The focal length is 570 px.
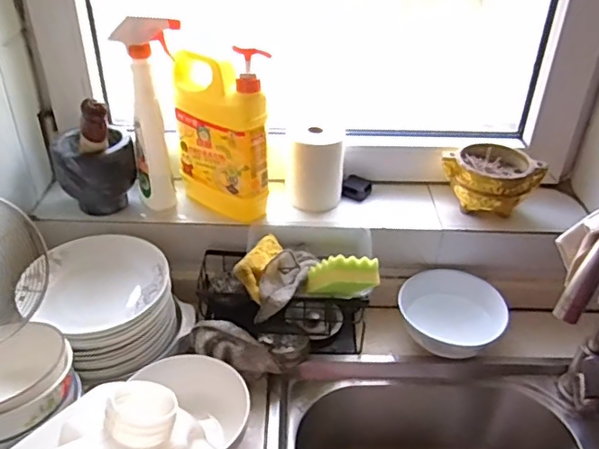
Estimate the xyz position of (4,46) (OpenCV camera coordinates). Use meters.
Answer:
(-0.376, -0.227, 0.737)

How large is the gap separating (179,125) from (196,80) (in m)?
0.072

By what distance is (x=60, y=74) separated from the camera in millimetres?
805

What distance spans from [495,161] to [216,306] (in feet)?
1.490

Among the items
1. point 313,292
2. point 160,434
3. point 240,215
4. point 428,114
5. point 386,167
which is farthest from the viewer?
point 428,114

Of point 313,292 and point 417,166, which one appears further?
point 417,166

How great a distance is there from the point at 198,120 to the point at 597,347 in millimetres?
587

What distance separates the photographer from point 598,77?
788 mm

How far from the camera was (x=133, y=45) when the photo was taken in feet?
2.362

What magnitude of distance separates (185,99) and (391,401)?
542mm

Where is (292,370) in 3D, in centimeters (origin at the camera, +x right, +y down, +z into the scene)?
(-0.9, 19.8, 76.9)

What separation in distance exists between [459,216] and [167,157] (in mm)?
428

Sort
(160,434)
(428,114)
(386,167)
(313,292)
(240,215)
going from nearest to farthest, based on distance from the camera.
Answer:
1. (160,434)
2. (313,292)
3. (240,215)
4. (386,167)
5. (428,114)

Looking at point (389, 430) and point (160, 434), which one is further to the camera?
point (389, 430)

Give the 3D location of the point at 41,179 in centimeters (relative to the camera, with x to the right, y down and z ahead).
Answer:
(-37.5, -6.5, 83.8)

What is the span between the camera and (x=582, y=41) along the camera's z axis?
757 millimetres

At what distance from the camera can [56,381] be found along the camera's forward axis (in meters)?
0.586

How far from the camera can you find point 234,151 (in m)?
0.739

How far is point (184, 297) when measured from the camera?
0.798 meters

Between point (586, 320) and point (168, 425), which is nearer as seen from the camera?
point (168, 425)

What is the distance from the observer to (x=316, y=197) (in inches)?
32.46

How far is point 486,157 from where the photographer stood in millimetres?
824

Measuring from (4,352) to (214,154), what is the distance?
13.31 inches
